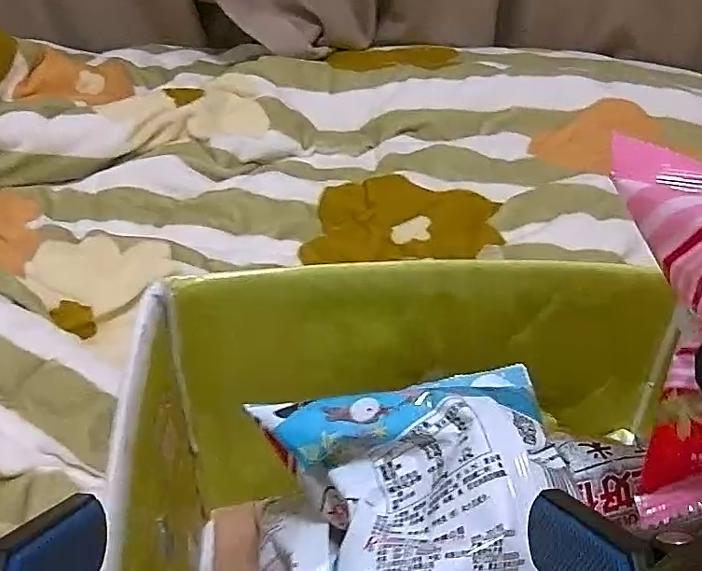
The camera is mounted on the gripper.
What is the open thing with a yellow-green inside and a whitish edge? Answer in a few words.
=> An open box
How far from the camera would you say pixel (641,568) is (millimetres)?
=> 93
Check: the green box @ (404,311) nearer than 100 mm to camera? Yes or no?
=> no
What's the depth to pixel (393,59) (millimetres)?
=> 1170
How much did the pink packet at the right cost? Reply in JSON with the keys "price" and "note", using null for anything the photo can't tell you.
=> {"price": null, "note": "The photo doesn't show what the packet cost."}
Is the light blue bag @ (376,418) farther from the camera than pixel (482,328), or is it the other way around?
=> pixel (482,328)
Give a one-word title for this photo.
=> Packets
